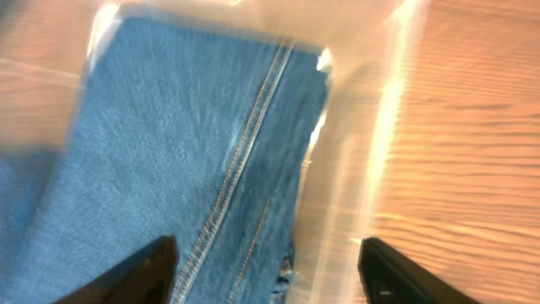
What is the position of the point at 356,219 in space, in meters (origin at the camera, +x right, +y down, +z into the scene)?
(0.089, 0.069, 0.275)

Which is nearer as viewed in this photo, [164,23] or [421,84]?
[164,23]

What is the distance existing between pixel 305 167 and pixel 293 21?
0.146 metres

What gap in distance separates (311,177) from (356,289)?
123 millimetres

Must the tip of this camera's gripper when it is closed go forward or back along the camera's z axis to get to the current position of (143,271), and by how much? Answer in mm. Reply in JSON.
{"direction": "back", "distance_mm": 24}

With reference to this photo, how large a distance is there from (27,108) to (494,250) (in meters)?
0.499

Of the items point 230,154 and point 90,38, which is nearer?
point 230,154

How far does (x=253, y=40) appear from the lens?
20.0 cm

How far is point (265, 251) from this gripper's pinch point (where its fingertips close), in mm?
115

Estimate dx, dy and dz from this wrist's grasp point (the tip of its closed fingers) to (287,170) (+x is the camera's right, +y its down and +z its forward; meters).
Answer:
(0.014, -0.021, 0.100)

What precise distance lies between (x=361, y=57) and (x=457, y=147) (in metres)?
0.131

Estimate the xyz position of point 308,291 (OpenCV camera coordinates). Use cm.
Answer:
(4.2, 14.4, 27.8)

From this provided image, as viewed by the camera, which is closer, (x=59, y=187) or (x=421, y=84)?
(x=59, y=187)

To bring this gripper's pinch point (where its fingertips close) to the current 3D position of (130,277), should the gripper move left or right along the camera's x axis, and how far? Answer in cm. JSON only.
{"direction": "left", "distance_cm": 3.3}

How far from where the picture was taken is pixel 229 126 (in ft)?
0.643

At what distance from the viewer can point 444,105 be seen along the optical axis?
0.880 feet

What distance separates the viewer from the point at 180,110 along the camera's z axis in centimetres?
19.8

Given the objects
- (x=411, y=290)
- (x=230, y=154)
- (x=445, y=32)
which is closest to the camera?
(x=411, y=290)

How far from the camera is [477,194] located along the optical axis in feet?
0.884

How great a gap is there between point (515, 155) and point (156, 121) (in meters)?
0.333

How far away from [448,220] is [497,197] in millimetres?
53

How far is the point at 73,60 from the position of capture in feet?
0.920

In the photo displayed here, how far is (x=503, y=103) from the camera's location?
0.266m

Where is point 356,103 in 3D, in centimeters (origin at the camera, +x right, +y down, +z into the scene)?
(8.8, -4.7, 27.1)

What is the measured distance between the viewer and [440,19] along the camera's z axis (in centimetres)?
26.6

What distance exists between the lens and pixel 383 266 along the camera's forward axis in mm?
76

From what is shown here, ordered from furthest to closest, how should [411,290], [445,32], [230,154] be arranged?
[445,32] → [230,154] → [411,290]
